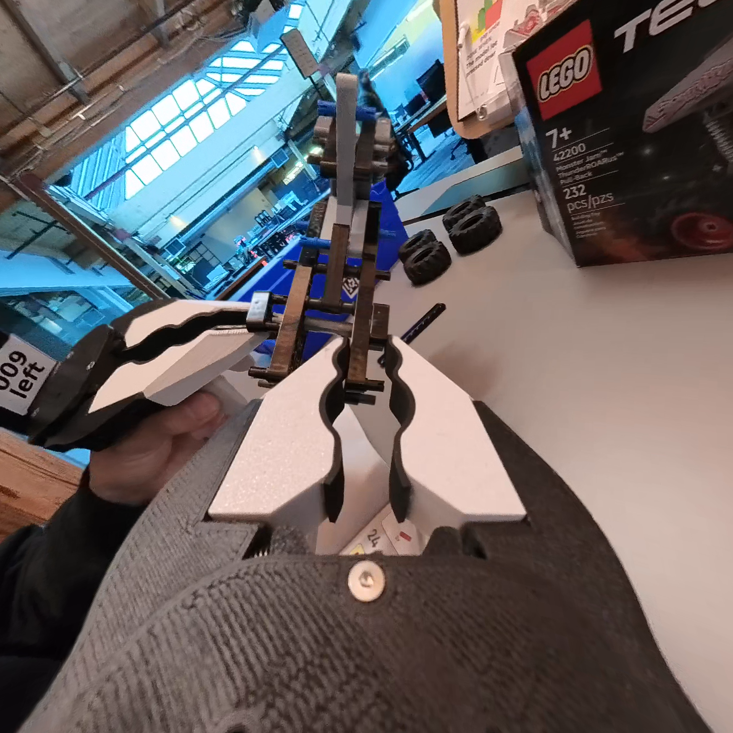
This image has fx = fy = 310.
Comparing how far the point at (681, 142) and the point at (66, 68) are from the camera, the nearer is the point at (681, 142).
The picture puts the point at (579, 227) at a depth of 21 cm.
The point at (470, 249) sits 35 cm from the camera.
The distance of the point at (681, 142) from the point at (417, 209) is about 56 cm.
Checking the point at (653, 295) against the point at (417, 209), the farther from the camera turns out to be the point at (417, 209).
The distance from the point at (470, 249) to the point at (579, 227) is 15 cm.
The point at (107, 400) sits 15 cm from the camera.
